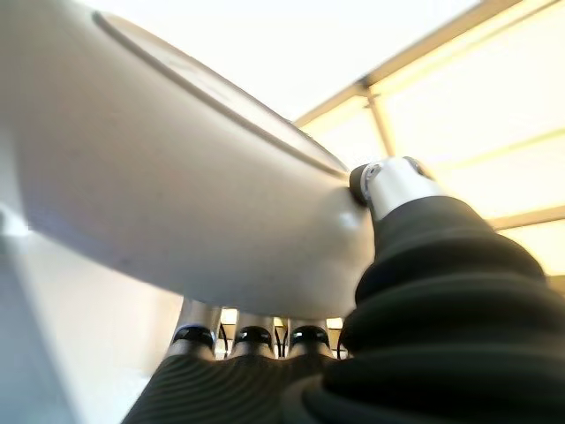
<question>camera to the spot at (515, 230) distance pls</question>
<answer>About 62.3 centimeters.</answer>
